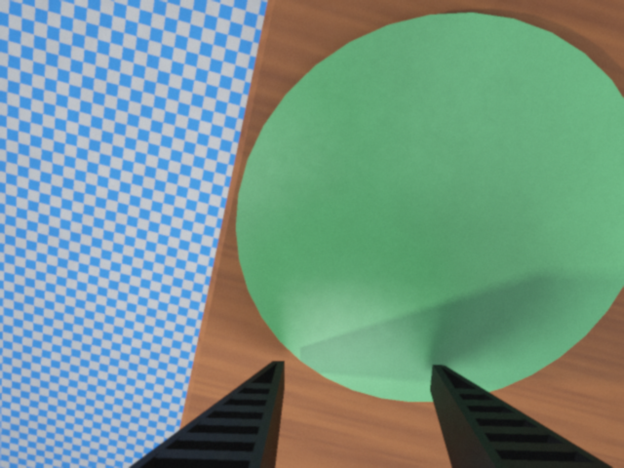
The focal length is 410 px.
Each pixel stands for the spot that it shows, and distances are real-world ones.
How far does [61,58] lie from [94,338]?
613 millimetres

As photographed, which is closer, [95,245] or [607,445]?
[607,445]

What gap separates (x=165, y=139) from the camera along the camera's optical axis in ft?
2.638

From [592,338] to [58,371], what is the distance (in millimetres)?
1167

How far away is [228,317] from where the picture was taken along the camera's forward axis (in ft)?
0.391

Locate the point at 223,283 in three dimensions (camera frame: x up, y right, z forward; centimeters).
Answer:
(-1.4, -2.5, 11.5)

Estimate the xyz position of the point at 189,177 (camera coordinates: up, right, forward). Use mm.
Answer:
(114, -250, 828)

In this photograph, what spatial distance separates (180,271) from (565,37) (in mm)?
886

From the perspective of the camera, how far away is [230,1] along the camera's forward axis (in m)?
0.721

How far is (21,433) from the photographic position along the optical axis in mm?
1063

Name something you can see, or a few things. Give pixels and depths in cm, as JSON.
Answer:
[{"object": "coaster", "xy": [437, 206], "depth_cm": 10.2}]

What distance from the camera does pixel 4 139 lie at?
0.813m

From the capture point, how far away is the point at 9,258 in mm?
899

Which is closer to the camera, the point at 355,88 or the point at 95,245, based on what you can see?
the point at 355,88

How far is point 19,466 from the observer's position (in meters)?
1.102

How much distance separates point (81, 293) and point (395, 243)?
99.2 cm

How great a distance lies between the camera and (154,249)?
0.881 metres

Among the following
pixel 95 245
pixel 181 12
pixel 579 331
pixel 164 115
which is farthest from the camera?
pixel 95 245
